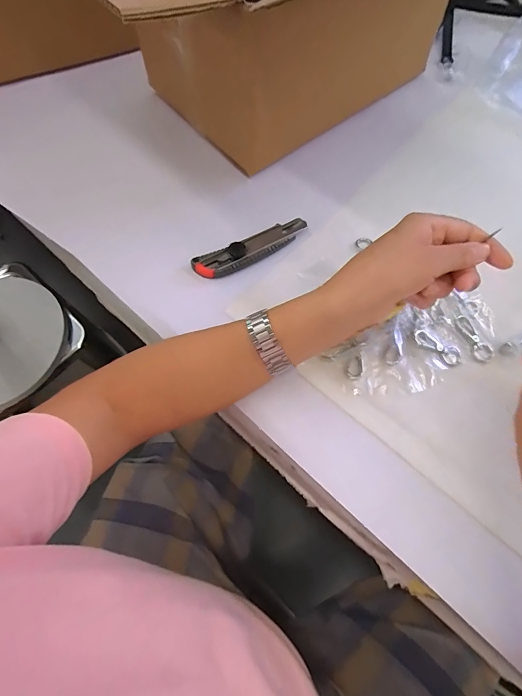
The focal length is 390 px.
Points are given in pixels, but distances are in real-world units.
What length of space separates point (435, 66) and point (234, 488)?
0.722 m

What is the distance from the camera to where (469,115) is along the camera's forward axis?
1.805 ft

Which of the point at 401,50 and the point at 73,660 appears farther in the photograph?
the point at 401,50

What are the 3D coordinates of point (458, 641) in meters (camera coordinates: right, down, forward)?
(0.220, 0.327, 0.431)

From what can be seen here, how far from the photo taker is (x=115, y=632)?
9.04 inches

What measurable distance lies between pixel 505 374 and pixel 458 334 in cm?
6.2

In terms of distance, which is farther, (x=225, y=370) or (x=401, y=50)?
(x=401, y=50)

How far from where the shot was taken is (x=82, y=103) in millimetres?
734

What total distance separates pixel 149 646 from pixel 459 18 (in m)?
0.947

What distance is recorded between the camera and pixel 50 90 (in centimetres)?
69.8

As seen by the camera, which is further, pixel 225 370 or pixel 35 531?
pixel 225 370

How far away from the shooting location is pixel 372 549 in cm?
38.9

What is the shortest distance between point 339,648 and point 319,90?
0.889 m

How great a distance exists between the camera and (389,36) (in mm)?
610

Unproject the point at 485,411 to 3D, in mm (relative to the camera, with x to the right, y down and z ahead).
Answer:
(230, 65, 395)

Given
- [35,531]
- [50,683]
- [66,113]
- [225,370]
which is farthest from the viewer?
[66,113]

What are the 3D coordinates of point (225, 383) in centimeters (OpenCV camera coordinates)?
(-3.4, 3.3, 36.6)

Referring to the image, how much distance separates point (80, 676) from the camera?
0.197 metres

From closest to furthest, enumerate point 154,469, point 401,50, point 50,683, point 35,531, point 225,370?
point 50,683 → point 35,531 → point 225,370 → point 154,469 → point 401,50

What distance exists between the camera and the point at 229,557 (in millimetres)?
549

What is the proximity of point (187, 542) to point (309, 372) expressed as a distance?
0.260m

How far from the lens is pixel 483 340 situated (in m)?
0.425

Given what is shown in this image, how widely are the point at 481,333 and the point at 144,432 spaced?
375 millimetres
